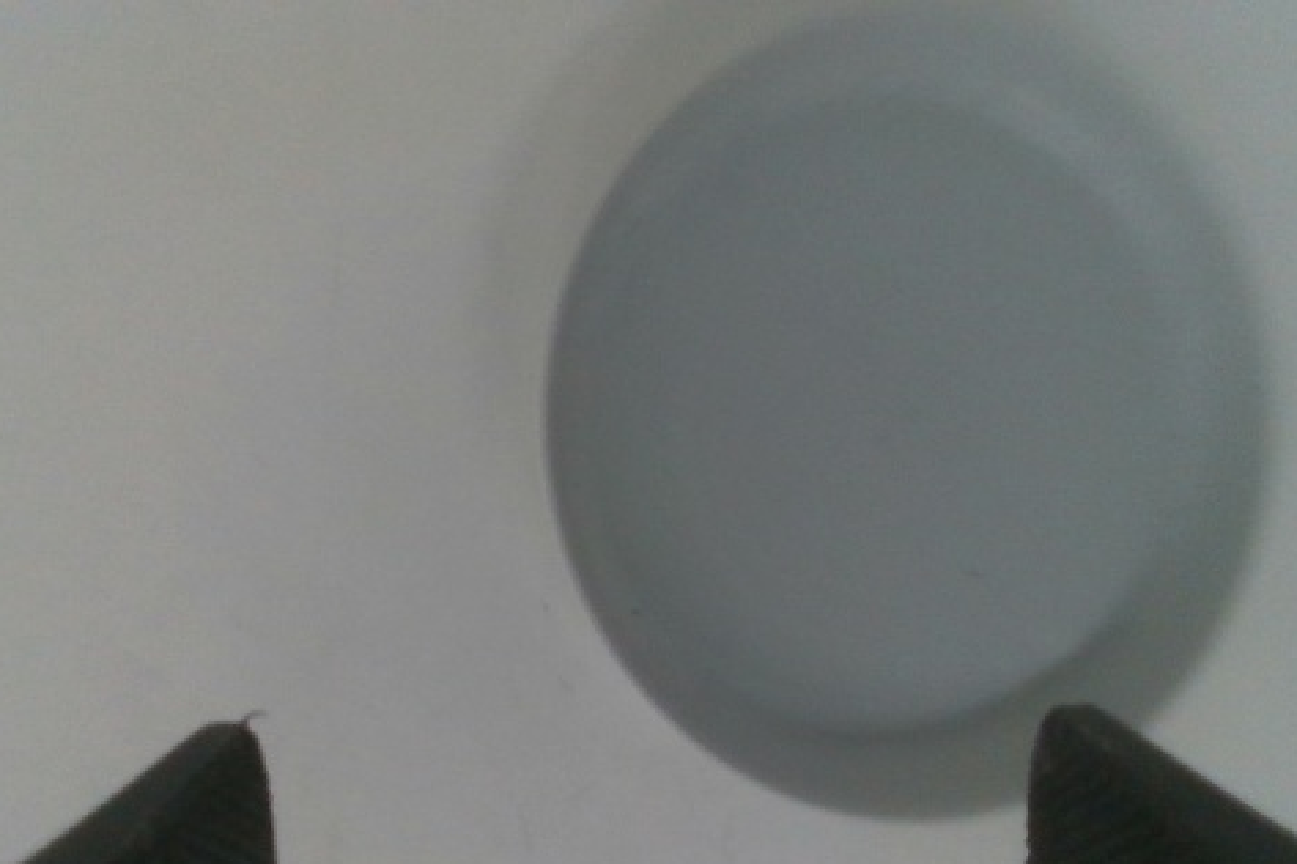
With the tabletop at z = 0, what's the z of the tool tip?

17.3 cm

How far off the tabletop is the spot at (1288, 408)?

0.0 cm

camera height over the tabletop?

28.9 cm

